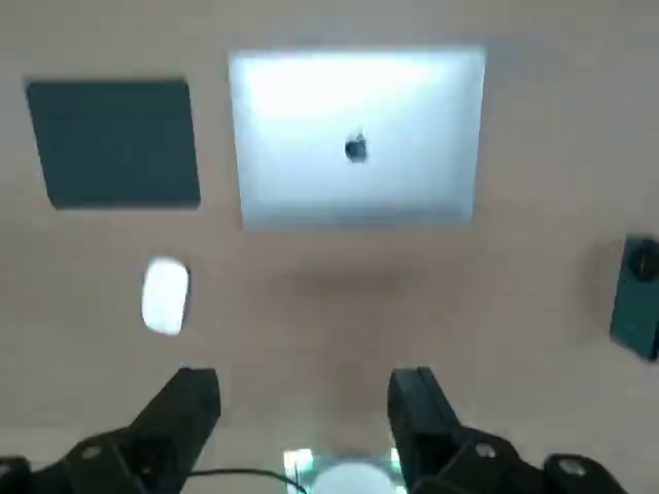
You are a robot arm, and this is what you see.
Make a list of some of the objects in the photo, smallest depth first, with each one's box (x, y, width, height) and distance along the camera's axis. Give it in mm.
- silver laptop: [230, 47, 256, 183], 501 mm
- black mouse pad: [26, 79, 175, 130], 514 mm
- dark green box: [611, 237, 48, 124], 543 mm
- white computer mouse: [141, 256, 48, 80], 564 mm

